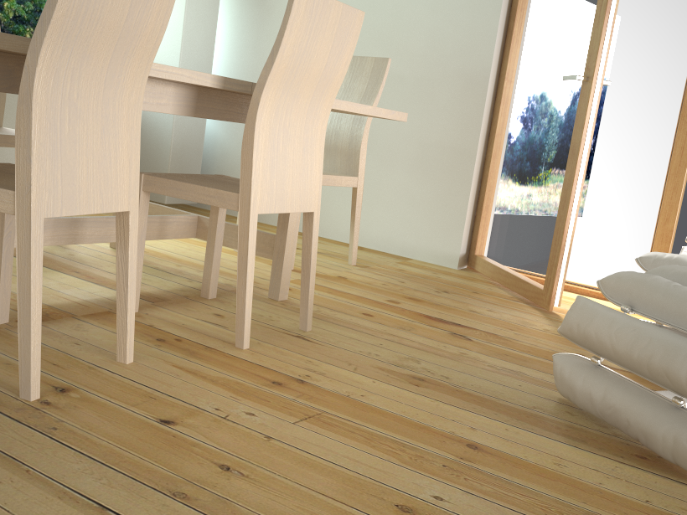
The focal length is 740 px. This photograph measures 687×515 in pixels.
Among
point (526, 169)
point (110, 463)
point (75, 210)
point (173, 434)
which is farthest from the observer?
point (526, 169)

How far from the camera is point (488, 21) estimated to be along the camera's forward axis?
12.4 ft

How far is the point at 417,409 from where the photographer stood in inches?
73.4

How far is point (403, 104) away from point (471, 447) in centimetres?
273

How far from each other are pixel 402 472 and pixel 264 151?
101 cm

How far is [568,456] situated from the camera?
1.70m

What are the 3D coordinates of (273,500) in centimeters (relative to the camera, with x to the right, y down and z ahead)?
(-12, 43, 133)

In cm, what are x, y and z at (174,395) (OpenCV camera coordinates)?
(-39, 32, 174)

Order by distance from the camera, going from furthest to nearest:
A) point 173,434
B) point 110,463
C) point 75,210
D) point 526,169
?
point 526,169 > point 75,210 > point 173,434 > point 110,463

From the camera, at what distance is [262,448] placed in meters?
1.53

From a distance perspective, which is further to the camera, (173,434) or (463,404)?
(463,404)

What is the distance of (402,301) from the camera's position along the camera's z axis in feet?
9.94

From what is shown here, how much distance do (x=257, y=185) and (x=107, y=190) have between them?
465 mm

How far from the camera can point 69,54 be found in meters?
1.55

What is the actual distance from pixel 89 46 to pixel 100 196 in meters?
0.34

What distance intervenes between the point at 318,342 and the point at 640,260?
3.99 feet

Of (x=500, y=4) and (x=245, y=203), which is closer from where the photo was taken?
(x=245, y=203)

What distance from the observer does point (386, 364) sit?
218 centimetres

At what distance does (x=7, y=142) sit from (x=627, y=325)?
2444mm

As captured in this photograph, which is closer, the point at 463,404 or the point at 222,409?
the point at 222,409

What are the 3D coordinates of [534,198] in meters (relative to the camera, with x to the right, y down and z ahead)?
(0.89, -0.27, 3.42)

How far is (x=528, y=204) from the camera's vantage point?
3481mm

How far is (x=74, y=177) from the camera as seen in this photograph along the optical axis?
1640 millimetres
